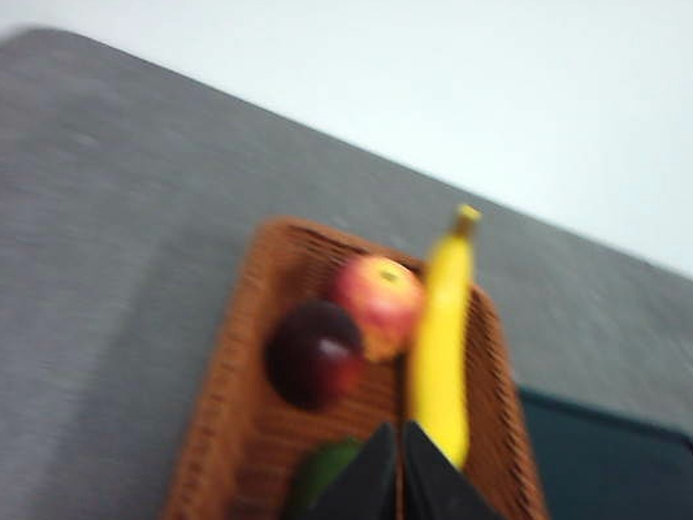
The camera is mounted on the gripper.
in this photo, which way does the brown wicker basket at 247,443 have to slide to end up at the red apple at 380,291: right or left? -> right
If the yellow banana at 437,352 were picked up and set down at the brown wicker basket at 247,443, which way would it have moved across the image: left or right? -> left
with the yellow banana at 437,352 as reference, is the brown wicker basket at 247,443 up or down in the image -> down
